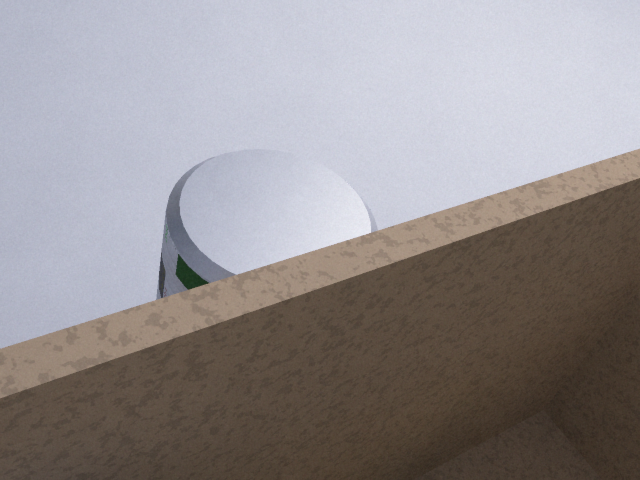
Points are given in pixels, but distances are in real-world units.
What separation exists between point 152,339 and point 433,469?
0.218m

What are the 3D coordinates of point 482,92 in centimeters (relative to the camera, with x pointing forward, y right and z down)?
(55.6, 11.7, -10.7)

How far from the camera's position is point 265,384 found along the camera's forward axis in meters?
0.180

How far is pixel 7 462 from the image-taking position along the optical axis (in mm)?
144

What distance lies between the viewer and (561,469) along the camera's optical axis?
344 mm

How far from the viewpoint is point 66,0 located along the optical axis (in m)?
0.520

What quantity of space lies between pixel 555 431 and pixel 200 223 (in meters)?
0.206

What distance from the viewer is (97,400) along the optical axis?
0.145 meters

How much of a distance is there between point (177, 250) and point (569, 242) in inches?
4.72

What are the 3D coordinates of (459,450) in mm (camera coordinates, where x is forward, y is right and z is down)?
(331, 60, 91)

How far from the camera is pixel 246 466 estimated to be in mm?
210

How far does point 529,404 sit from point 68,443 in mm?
239

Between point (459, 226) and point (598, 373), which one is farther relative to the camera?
point (598, 373)

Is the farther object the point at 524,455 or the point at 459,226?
the point at 524,455

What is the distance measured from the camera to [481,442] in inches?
13.49

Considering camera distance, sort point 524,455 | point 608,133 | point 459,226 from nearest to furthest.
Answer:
point 459,226 < point 524,455 < point 608,133

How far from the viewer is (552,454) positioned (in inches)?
13.70

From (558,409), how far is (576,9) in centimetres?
45.4

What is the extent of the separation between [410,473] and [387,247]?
0.555ft

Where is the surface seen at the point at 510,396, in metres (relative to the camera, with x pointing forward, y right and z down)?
(0.312, 0.077, 0.064)

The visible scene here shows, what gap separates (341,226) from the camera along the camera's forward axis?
0.865 feet

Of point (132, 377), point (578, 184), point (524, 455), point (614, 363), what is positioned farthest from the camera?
point (524, 455)

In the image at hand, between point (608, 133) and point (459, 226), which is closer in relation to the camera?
point (459, 226)
